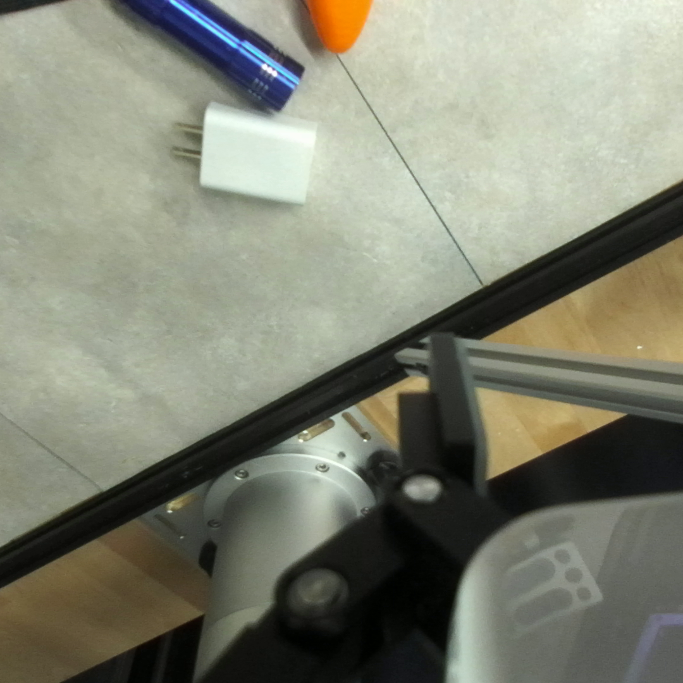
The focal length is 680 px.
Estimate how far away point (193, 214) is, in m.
0.37
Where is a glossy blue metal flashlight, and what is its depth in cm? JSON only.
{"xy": [211, 38], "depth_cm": 30.1}
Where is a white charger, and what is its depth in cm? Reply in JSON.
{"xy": [253, 155], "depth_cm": 32.5}
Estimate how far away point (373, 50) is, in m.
0.33
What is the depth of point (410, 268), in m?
0.40
